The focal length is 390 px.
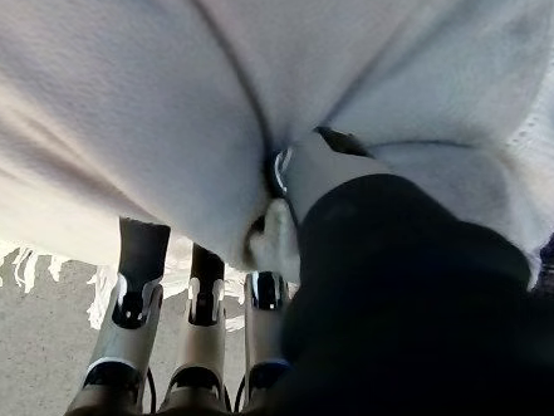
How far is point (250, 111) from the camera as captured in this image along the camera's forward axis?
0.09 meters

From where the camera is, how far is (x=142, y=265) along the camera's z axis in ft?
0.34

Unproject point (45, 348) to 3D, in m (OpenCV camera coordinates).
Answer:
(-0.205, 0.126, 0.325)

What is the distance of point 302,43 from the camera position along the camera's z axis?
92 mm

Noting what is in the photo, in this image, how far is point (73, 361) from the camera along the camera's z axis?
1.107 feet

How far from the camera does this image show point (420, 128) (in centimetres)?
10.9

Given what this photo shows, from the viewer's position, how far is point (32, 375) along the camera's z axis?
0.32 metres

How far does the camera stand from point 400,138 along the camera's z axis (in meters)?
0.11

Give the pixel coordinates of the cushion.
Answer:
[151, 63]

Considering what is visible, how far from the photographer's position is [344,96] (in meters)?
0.10
